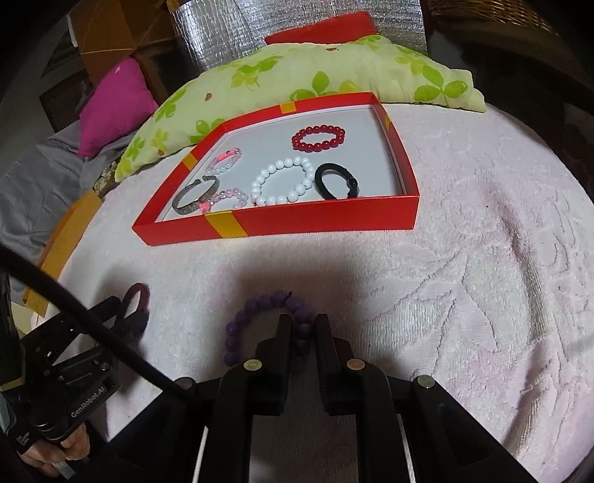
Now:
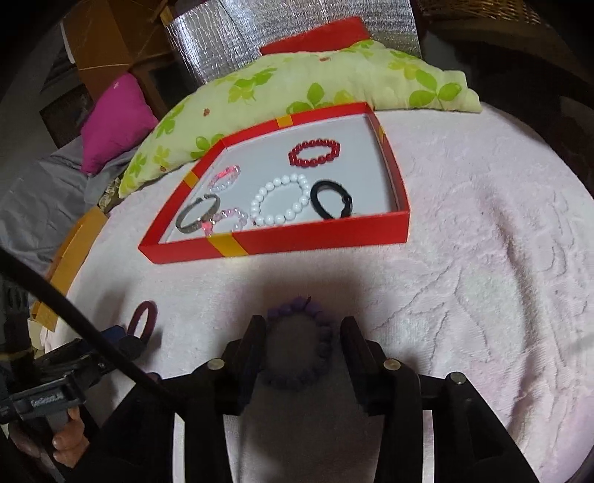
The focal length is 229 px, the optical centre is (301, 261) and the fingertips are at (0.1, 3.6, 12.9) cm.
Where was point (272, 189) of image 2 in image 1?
[274, 171]
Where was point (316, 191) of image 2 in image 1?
[320, 174]
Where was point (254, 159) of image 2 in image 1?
[256, 143]
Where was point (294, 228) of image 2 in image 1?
[297, 208]
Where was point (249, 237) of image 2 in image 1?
[249, 216]
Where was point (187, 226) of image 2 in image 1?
[184, 206]
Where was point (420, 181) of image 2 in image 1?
[425, 171]
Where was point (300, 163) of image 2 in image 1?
[304, 147]
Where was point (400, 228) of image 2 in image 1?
[409, 211]
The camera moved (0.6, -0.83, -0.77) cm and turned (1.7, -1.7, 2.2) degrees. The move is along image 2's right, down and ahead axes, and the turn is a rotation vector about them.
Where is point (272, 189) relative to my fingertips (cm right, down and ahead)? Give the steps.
Same point in image 1: (274, 171)
Lens distortion: small
Without the rotation = (274, 171) rotated by (-1.7, 1.7, -2.2) degrees = (278, 180)
Shift in y = 180 − 189 = -9 px, too small to triangulate
Estimated depth ≈ 22.7 cm
Right of the camera ≈ -3.0 cm
Down from the camera ≈ -7.4 cm
Offset = (right, down, depth) − fingertips = (-3.0, -7.4, 22.7) − (0.1, 3.6, 12.9) = (-3.1, -11.0, 9.8) cm
Is that point where the fingertips would close? no
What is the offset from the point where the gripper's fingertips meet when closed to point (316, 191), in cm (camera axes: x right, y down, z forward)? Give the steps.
Same point in image 1: (320, 174)
Lens distortion: too large to triangulate
Estimated depth ≈ 19.2 cm
Right of the camera ≈ 1.3 cm
Down from the camera ≈ -6.1 cm
Offset = (right, down, depth) − fingertips = (1.3, -6.1, 19.2) − (0.1, 3.6, 12.9) = (1.2, -9.7, 6.3) cm
Is that point where the fingertips would close? no
